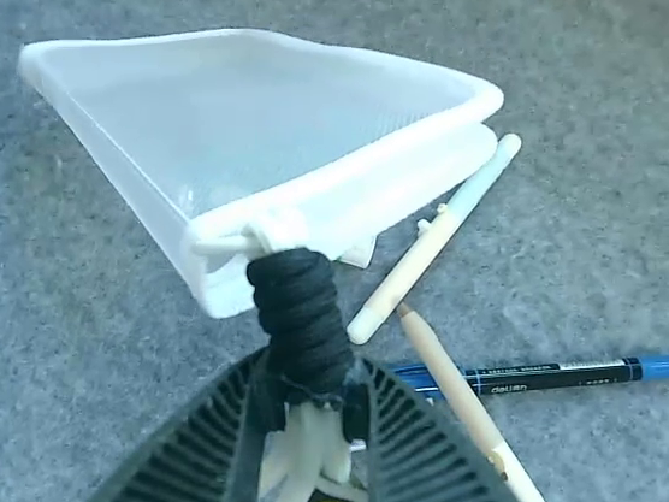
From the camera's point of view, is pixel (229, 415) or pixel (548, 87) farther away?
pixel (548, 87)

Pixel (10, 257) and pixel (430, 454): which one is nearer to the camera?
pixel (430, 454)

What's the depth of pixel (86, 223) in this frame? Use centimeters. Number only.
28

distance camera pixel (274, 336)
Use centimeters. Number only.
11

